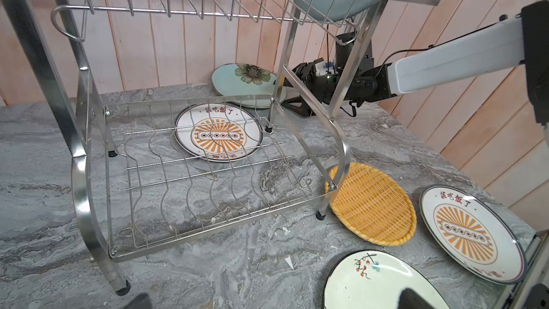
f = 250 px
Operator: Does the left side of the frame lie nearer to the yellow woven plate at <371, 205> than the right side does?
Robot: no
Operator: For a narrow frame that holds only half the photo, right or left, which half should go in so the part of the yellow woven plate at <371, 205> is included?
Robot: right
